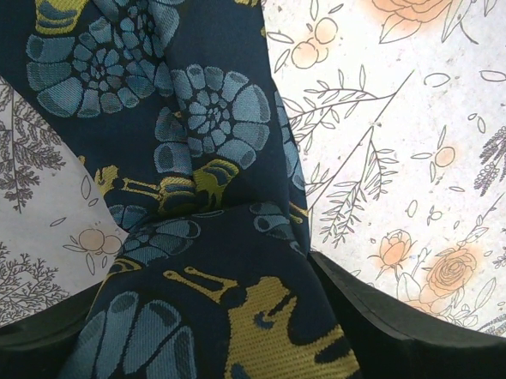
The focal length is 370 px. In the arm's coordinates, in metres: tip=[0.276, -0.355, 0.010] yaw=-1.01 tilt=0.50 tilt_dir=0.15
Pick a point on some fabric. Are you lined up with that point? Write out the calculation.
Fabric: at (211, 334)
Spot straight below the gripper: (230, 246)
Gap right in the picture: about -0.019 m
Gap up in the picture: about 0.026 m, ignoring height (the point only appears below the landing spot because of the viewpoint)
Picture right, in the arm's axes = (cos(yaw), sin(yaw)) = (cos(-1.01), sin(-1.01)) = (0.532, -0.847)
Picture up, in the arm's axes = (-sin(yaw), cos(yaw)) = (0.847, 0.532)
Move = gap right * picture right + gap up * picture up = -0.019 * (0.532, -0.847) + 0.026 * (0.847, 0.532) = (0.012, 0.030) m
Goal = tip + move = (0.276, -0.355) + (0.012, 0.030) = (0.288, -0.325) m
Distance to move = sqrt(0.012^2 + 0.030^2) = 0.032 m
Lined up (within 0.02 m)? 0.032 >= 0.02, so no
